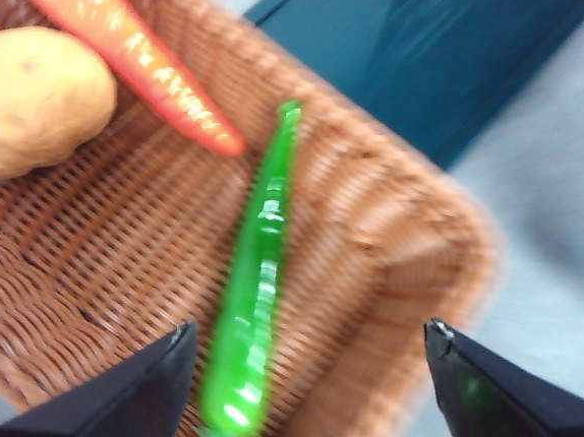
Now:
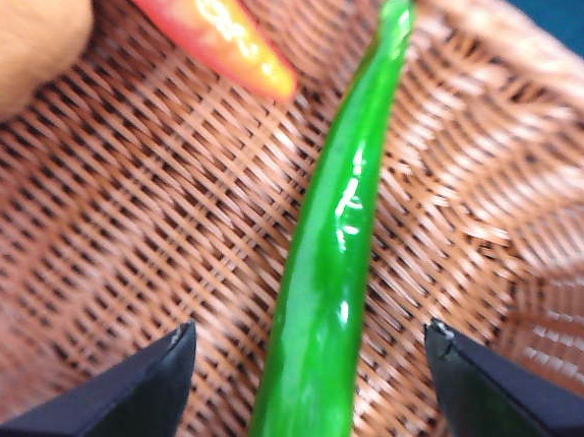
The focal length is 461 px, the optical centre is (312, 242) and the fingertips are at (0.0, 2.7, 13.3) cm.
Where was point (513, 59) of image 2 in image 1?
[359, 134]
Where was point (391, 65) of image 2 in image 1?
[290, 136]
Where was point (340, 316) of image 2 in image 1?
[268, 285]
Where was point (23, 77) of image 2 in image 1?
[74, 139]
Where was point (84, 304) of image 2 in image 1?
[102, 283]
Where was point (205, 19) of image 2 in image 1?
[182, 109]
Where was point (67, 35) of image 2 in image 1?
[102, 114]
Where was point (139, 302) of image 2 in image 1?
[138, 282]
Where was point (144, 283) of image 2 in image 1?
[142, 269]
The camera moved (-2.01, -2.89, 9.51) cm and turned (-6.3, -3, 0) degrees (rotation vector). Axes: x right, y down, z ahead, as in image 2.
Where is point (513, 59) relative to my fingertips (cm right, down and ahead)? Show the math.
Match in image 1: (359, 134)
Lens distortion: small
Corrected for the turn = (359, 134) rotated by (6.3, 3, 0) degrees = (386, 78)
Parallax in x = 386 - 513 = -127 px
Pixels from centre = 386 - 312 = 74 px
Depth = (focal length × move right - pixels from centre × move ahead) / parallax = (461 × (-2.01) - 74 × 9.51) / (-127) = (-926.61 - 703.74) / (-127) = -1630.35 / (-127) = 12.8 cm
Right of the camera = (x - centre x) × depth / focal length = (513 - 312) × 12.8 / 461 = 5.6 cm
Down from the camera = (y - centre y) × depth / focal length = (59 - 242) × 12.8 / 461 = -5.1 cm
From the fingertips = (right, down, depth) - fingertips = (5.6, -5.1, 12.8) - (0.0, 2.7, 13.3) = (5.6, -7.8, -0.5) cm
Between the fingers? no
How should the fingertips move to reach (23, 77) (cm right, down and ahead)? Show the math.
Match in image 1: (74, 139)
Lens distortion: small
Corrected for the turn = (74, 139) rotated by (6.3, 3, 0) degrees = (97, 88)
Parallax in x = 97 - 23 = 74 px
Pixels from centre = 97 - 312 = -215 px
Depth = (focal length × move right - pixels from centre × move ahead) / parallax = (461 × (-2.01) - (-215) × 9.51) / 74 = (-926.61 - (-2044.65)) / 74 = 1118.04 / 74 = 15.1 cm
Right of the camera = (x - centre x) × depth / focal length = (23 - 312) × 15.1 / 461 = -9.5 cm
Down from the camera = (y - centre y) × depth / focal length = (77 - 242) × 15.1 / 461 = -5.4 cm
From the fingertips = (right, down, depth) - fingertips = (-9.5, -5.4, 15.1) - (0.0, 2.7, 13.3) = (-9.5, -8.1, 1.8) cm
Between the fingers? no
